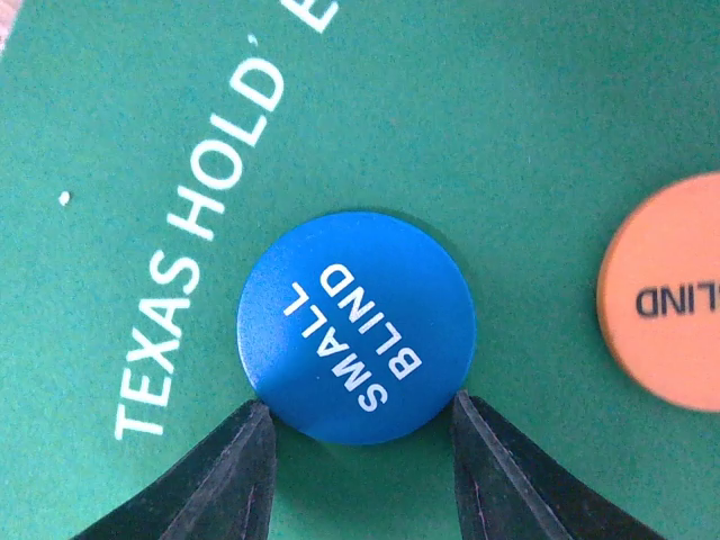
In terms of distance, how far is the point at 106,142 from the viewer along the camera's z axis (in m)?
0.089

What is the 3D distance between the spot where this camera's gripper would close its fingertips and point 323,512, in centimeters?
2.2

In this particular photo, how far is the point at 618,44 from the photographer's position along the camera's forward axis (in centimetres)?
8.5

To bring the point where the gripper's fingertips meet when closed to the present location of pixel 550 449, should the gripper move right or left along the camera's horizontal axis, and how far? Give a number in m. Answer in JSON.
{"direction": "right", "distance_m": 0.040}

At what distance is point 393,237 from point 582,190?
0.040 m

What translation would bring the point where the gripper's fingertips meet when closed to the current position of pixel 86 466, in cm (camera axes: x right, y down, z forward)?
(-6.1, 1.0, 0.0)

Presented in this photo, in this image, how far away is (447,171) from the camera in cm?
8.8

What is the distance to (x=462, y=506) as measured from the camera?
0.295 feet

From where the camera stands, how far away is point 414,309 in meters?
0.086

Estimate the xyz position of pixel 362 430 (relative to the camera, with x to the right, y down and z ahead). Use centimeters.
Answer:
(0.0, 3.2, 8.8)

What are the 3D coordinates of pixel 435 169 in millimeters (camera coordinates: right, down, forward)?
(15, -20, 88)

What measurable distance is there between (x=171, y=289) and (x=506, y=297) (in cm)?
6.9

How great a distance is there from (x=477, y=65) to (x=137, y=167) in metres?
0.071

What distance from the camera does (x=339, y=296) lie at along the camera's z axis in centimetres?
8.5

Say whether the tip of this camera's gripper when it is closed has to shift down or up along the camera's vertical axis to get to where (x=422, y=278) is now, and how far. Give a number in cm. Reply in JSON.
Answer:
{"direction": "up", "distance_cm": 3.2}

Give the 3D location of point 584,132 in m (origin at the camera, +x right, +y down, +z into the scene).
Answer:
(0.044, -0.028, 0.087)

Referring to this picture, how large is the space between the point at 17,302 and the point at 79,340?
15 millimetres

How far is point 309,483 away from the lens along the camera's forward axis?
0.312 ft

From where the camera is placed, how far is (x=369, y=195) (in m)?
0.089

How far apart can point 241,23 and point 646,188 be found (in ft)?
0.285

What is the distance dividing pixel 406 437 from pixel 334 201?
0.169 ft

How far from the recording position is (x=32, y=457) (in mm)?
96
